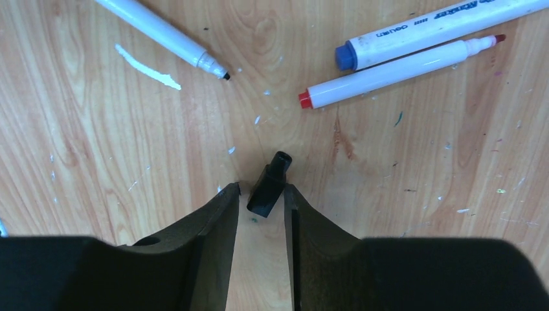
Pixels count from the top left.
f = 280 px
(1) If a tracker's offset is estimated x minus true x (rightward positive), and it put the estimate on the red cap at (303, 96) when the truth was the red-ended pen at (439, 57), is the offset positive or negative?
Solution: negative
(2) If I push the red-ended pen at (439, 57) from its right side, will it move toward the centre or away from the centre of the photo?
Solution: toward the centre
